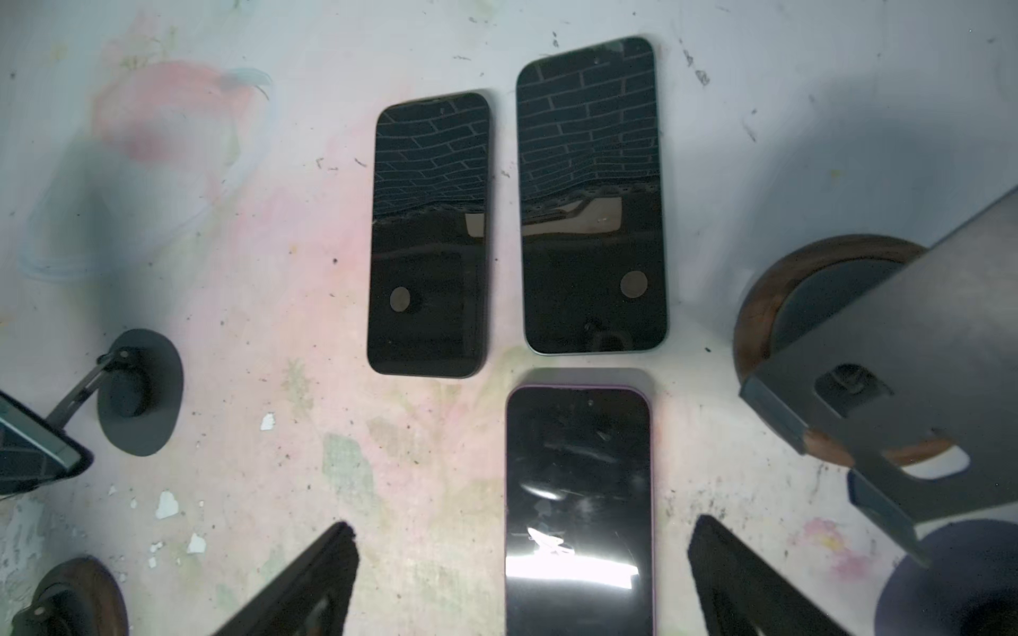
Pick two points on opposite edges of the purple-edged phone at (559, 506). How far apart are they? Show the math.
Real span ≈ 7.1 cm
Edge pixels: (506, 506), (654, 506)
Span in pixels = 654 - 506 = 148 px
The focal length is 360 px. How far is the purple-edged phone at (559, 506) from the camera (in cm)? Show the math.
Distance from the camera = focal length × real span / span in pixels = 360 × 7.1 / 148 = 17.3 cm
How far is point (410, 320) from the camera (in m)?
0.20
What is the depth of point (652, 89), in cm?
17.6
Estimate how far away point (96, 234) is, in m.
0.28
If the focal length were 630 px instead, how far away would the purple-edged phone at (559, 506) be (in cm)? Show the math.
Distance from the camera = focal length × real span / span in pixels = 630 × 7.1 / 148 = 30.2 cm
